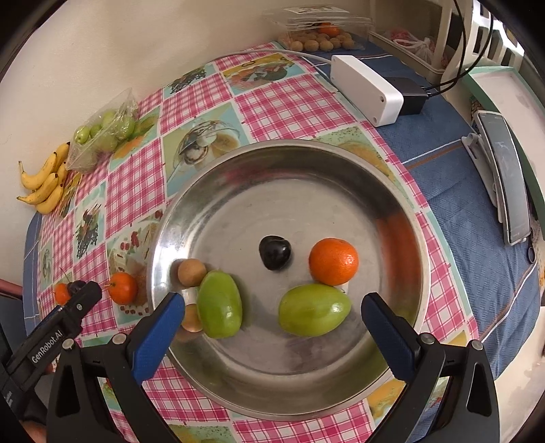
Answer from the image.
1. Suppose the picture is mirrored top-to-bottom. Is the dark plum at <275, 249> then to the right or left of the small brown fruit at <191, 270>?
right
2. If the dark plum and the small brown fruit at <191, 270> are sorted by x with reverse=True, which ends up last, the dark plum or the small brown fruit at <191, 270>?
the small brown fruit
